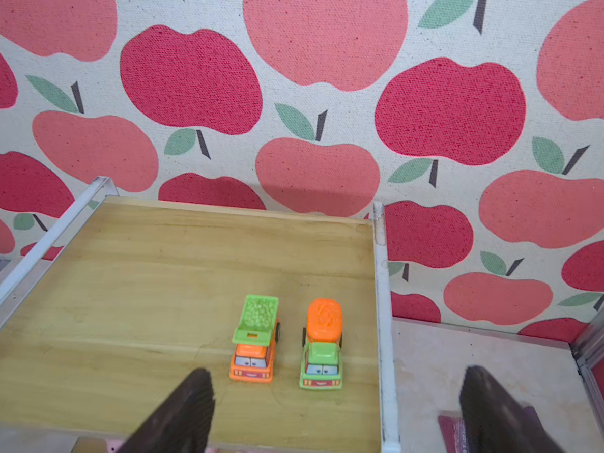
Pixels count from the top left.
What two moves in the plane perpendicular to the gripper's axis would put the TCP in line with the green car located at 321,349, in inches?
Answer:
0.3 inches left, 4.1 inches down
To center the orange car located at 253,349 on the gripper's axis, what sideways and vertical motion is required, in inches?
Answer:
2.1 inches left, 4.1 inches down
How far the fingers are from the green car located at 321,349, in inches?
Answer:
around 5.6 inches
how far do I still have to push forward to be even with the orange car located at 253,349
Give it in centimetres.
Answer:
around 9.7 centimetres
